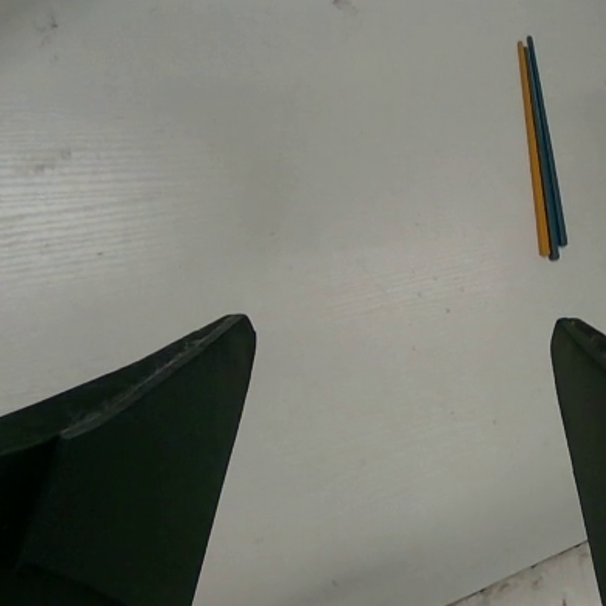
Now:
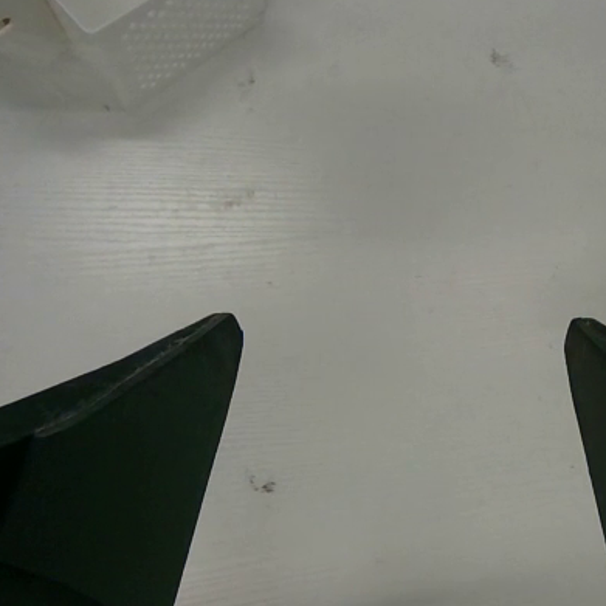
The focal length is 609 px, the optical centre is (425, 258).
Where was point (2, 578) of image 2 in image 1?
on the gripper
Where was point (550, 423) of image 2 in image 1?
[427, 373]
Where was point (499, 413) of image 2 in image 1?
[374, 368]
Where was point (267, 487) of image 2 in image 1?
hidden
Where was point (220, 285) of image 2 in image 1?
[38, 262]
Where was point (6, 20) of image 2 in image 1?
out of view
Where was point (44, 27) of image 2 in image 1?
out of view
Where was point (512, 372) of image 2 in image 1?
[383, 325]
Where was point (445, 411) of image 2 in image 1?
[316, 373]
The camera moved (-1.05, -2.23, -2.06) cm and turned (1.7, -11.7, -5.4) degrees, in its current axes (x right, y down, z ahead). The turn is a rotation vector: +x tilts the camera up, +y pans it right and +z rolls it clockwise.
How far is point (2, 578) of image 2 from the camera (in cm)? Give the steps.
Match in image 1: it moves with the camera, so can't triangulate
Depth by eye ≈ 6.8 cm
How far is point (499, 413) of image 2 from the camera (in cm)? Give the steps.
Match in image 1: (374, 368)
Lens distortion: small
Corrected for the turn = (374, 368) rotated by (-1.7, 11.7, 5.4) degrees = (488, 388)
Parallax in y = 388 − 413 = -25 px
Pixels from centre = 388 − 258 = 130 px
Depth = (focal length × move down − pixels from centre × move ahead) / parallax = (609 × (-2.23) − 130 × (-2.06)) / (-25) = (-1358.07 − (-267.8)) / (-25) = -1090.27 / (-25) = 43.6 cm
